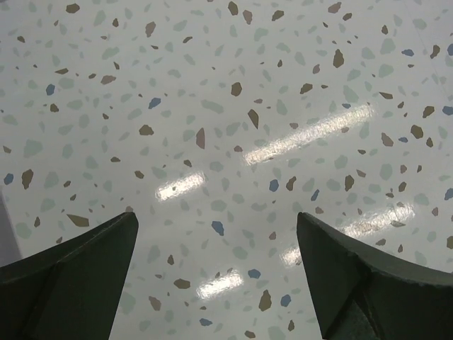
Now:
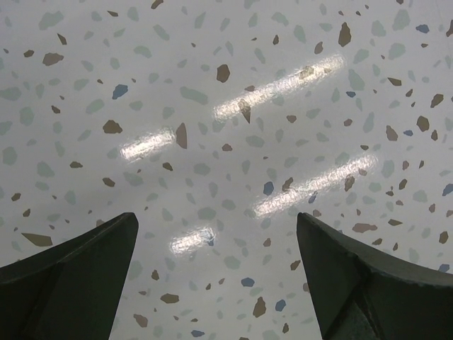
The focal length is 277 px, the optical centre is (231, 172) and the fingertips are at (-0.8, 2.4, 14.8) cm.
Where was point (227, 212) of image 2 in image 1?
[237, 205]
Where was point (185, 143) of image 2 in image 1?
[203, 144]
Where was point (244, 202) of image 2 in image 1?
[252, 196]
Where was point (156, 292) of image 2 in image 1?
[170, 276]
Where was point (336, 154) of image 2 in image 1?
[335, 157]
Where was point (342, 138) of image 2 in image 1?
[340, 143]
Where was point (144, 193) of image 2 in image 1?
[166, 184]
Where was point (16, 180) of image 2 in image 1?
[69, 170]
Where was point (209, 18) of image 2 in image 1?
[227, 48]
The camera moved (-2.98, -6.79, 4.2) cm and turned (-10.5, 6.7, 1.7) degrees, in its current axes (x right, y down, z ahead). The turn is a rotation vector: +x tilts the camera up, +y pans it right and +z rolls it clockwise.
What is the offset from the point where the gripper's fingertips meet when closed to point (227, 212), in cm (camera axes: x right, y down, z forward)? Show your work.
In image 1: (237, 205)
Lens distortion: small
Corrected for the turn = (237, 205) rotated by (10.5, -6.7, -1.7) degrees = (205, 154)
Parallax in y = 154 - 212 = -58 px
Pixels from centre = 154 - 172 = -18 px
Depth = (focal length * move down - pixels from centre * move ahead) / parallax = (277 * (-6.79) - (-18) * 4.2) / (-58) = (-1880.83 - (-75.6)) / (-58) = -1805.23 / (-58) = 31.1 cm
Right of the camera = (x - centre x) * depth / focal length = (227 - 231) * 31.1 / 277 = -0.4 cm
Down from the camera = (y - centre y) * depth / focal length = (212 - 172) * 31.1 / 277 = 4.5 cm
From the fingertips = (right, down, depth) - fingertips = (-0.4, 4.5, 31.1) - (-0.8, 2.4, 14.8) = (0.4, 2.1, 16.3) cm
Between the fingers? no
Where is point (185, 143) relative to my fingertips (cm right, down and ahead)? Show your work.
In image 1: (203, 144)
Lens distortion: small
Corrected for the turn = (203, 144) rotated by (10.5, -6.7, -1.7) degrees = (166, 91)
Parallax in y = 91 - 143 = -52 px
Pixels from centre = 91 - 172 = -81 px
Depth = (focal length * move down - pixels from centre * move ahead) / parallax = (277 * (-6.79) - (-81) * 4.2) / (-52) = (-1880.83 - (-340.2)) / (-52) = -1540.63 / (-52) = 29.6 cm
Right of the camera = (x - centre x) * depth / focal length = (185 - 231) * 29.6 / 277 = -4.9 cm
Down from the camera = (y - centre y) * depth / focal length = (143 - 172) * 29.6 / 277 = -3.1 cm
From the fingertips = (right, down, depth) - fingertips = (-4.9, -3.1, 29.6) - (-0.8, 2.4, 14.8) = (-4.1, -5.5, 14.8) cm
Between the fingers? no
